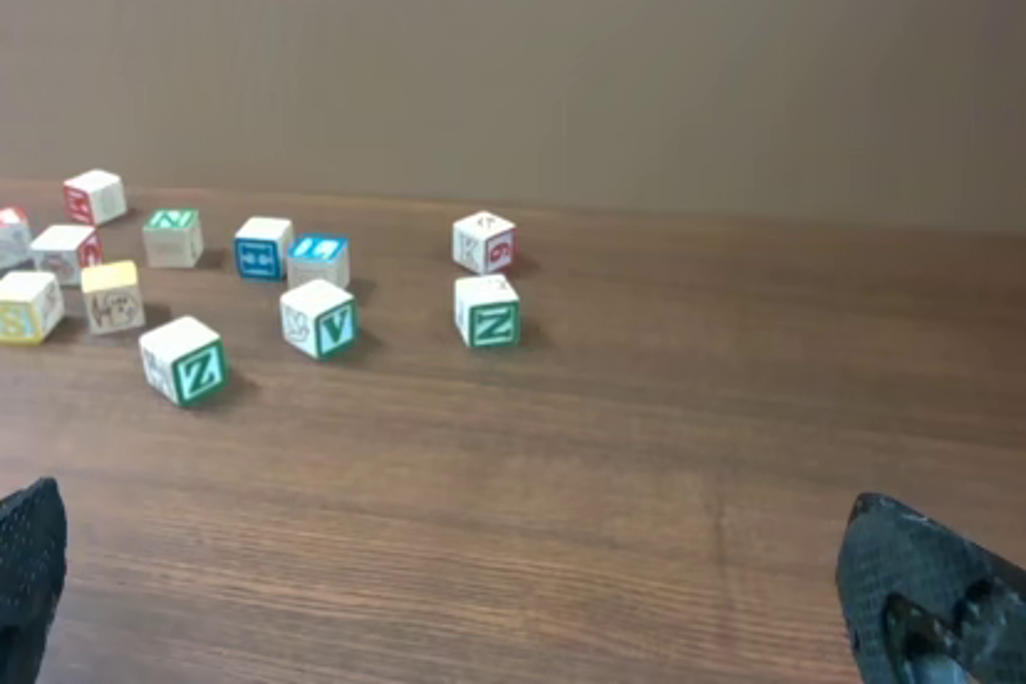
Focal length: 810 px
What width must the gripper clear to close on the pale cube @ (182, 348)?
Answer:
4.2 cm
